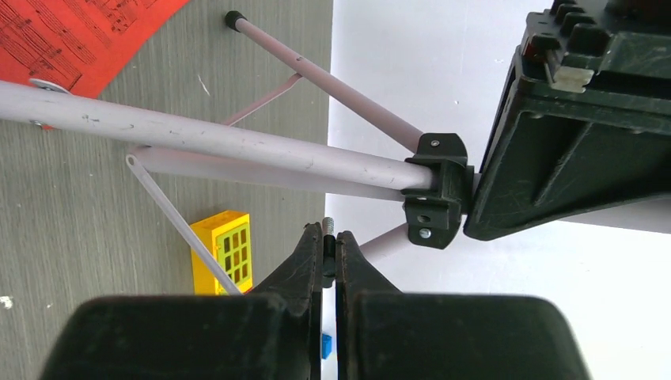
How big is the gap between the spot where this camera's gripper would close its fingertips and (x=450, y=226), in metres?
0.063

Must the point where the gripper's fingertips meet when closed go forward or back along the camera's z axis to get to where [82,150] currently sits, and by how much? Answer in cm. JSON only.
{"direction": "forward", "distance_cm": 10.5}

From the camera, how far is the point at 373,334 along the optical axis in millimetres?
32

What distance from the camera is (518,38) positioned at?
1.810 feet

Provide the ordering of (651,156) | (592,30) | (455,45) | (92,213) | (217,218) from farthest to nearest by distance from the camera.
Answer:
(455,45), (217,218), (92,213), (651,156), (592,30)

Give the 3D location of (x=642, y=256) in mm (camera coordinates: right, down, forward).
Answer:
(491, 105, 546)

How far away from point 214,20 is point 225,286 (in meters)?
0.278

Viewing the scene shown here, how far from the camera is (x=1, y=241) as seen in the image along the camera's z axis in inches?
8.52

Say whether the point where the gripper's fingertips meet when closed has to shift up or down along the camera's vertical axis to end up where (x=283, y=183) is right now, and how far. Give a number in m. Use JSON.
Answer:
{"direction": "up", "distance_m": 0.021}

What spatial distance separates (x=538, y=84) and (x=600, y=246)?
603mm

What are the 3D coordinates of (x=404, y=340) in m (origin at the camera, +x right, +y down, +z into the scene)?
(0.006, 0.014, 0.031)

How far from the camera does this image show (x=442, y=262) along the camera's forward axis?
0.656m

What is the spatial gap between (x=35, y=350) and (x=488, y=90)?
64.5 cm

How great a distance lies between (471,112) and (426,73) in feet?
0.344

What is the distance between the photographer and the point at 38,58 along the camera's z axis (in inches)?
8.68

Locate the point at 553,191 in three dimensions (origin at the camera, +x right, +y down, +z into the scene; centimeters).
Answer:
(8.8, 0.0, 13.9)

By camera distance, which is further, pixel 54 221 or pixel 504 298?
pixel 54 221

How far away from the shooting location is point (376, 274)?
0.291ft

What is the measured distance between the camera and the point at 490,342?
0.031m

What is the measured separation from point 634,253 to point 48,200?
29.86 inches

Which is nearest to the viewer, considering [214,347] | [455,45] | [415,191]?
[214,347]

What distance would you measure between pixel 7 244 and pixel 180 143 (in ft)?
0.594

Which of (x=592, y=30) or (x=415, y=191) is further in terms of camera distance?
(x=415, y=191)

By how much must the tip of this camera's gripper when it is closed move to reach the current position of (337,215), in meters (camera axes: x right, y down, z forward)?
(0.003, 0.034, 0.558)

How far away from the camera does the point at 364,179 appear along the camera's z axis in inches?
6.03

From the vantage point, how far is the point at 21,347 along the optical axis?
234 mm

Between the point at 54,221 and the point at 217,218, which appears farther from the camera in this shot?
the point at 217,218
